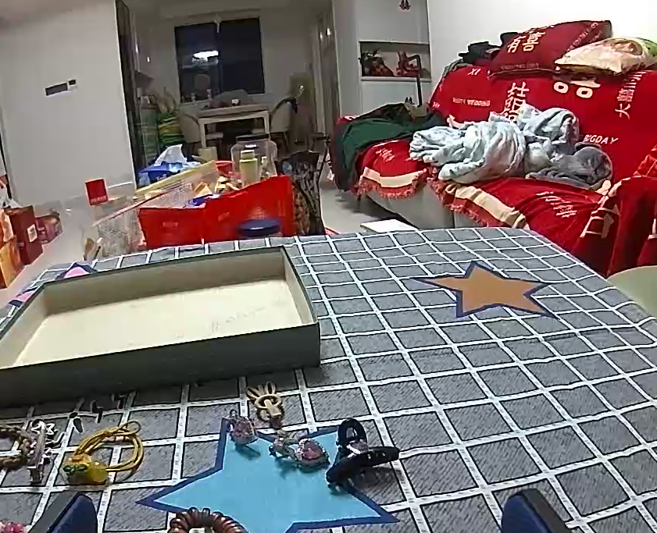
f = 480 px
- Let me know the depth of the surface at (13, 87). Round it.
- about 4.0 meters
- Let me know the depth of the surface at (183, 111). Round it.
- about 5.7 meters
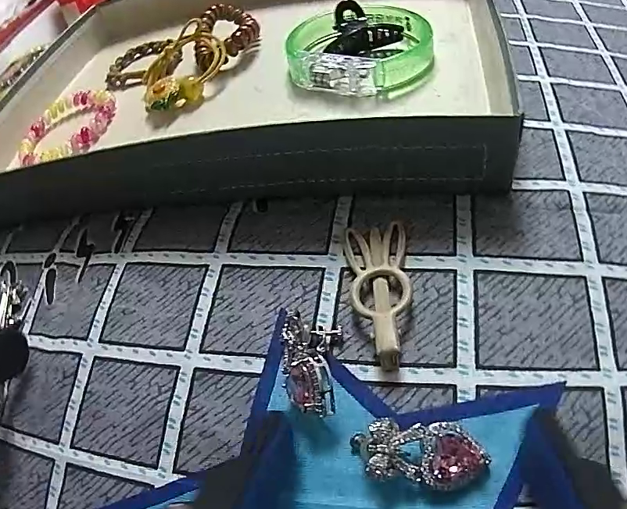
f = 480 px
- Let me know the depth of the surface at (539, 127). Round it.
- about 0.2 meters
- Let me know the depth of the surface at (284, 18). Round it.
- about 0.3 meters
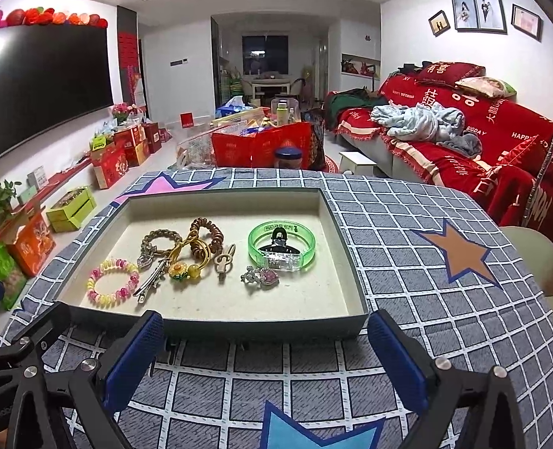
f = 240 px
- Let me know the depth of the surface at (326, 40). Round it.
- about 4.0 meters
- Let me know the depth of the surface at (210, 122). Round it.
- about 0.9 meters
